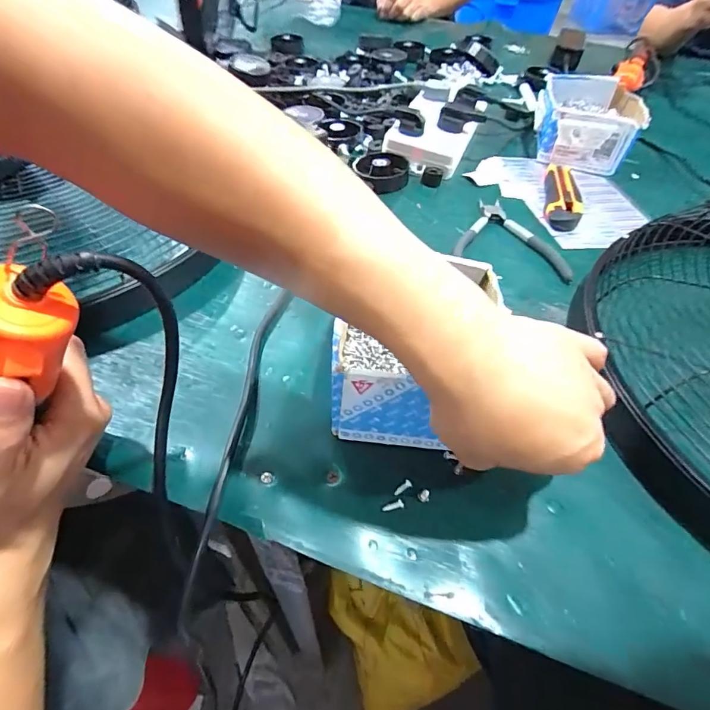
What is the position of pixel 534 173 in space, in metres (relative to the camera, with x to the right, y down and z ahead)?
(0.238, -0.241, 0.587)

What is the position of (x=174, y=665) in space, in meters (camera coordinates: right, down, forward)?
(-0.305, 0.524, 0.748)

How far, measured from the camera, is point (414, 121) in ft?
1.791

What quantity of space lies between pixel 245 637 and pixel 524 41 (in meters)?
1.355

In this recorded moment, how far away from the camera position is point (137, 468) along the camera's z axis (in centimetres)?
29.2

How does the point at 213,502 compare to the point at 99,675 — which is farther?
the point at 99,675

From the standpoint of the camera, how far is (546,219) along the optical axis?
50.9cm

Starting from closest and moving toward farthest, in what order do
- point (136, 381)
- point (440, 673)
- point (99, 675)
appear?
1. point (136, 381)
2. point (99, 675)
3. point (440, 673)

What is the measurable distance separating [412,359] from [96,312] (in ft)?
0.962

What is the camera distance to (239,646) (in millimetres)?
829

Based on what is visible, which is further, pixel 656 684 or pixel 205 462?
pixel 205 462

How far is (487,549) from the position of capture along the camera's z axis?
26.7 cm

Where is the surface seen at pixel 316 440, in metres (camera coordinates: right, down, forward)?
(-0.027, 0.060, 0.308)

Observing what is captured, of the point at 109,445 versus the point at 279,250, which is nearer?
the point at 279,250

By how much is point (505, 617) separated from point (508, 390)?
14.3cm

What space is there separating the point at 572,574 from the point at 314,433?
18.2 cm

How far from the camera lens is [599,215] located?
0.532 metres

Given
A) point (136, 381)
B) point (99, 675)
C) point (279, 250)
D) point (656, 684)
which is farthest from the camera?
point (99, 675)

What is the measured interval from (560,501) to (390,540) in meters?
0.118

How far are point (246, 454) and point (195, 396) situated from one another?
0.069m

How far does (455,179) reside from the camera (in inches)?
22.34

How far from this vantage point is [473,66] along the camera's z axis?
76.7 centimetres

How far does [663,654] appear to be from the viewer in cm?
23.5
